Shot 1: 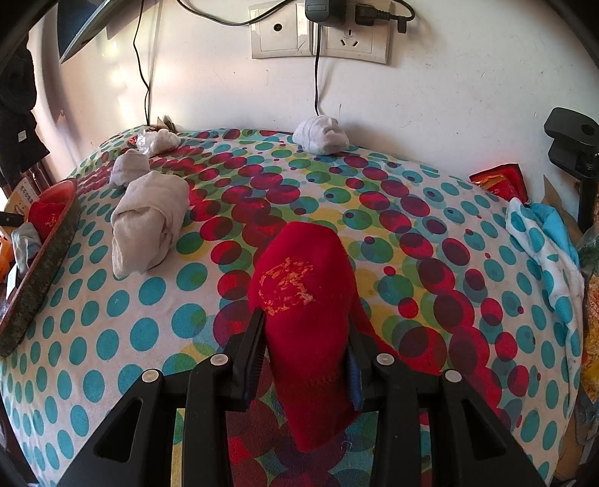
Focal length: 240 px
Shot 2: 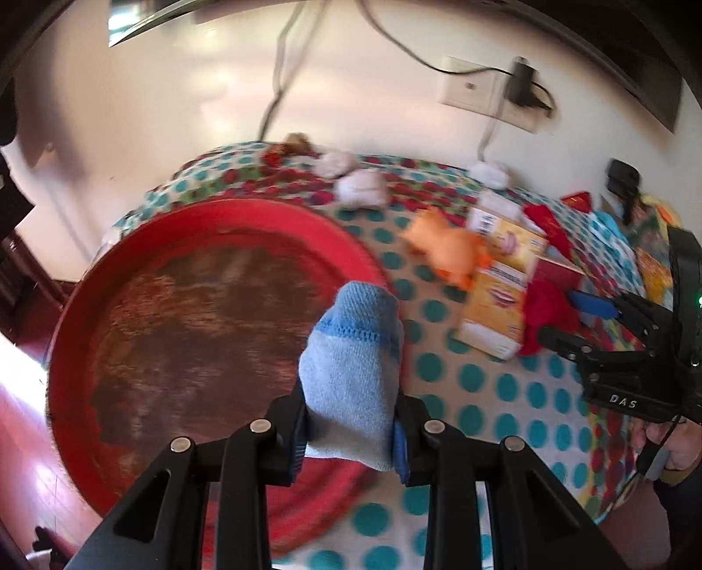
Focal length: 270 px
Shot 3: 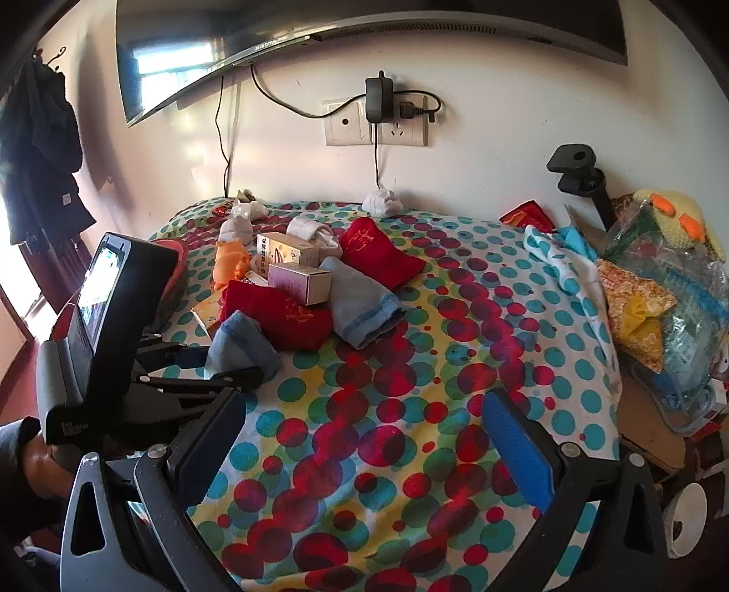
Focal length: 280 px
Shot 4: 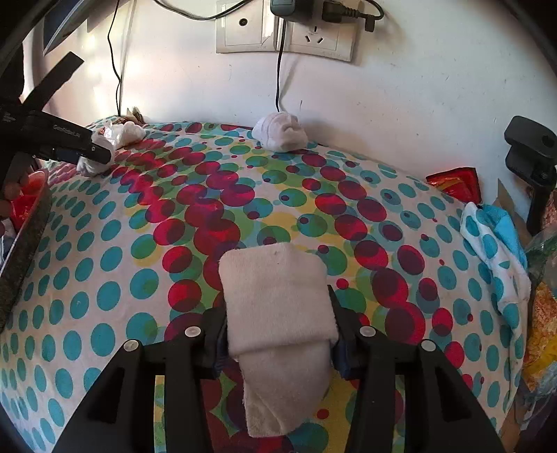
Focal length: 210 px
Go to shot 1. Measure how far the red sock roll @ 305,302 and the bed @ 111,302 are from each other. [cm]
15.8cm
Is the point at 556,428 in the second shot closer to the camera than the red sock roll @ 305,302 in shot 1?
no
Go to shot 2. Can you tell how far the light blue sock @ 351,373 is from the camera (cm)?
8.2cm
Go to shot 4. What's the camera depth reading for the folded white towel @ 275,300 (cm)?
8.4cm
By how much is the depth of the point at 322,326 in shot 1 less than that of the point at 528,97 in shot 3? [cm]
17.5cm
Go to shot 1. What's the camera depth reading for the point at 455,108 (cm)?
19.0cm
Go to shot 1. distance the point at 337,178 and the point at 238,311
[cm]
16.0cm
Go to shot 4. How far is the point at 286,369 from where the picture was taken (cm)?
7.2cm
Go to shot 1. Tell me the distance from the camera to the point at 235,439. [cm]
8.3cm
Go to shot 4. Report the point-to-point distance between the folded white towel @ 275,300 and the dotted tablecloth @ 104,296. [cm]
13.3cm
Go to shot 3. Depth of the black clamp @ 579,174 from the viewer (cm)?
24.6cm
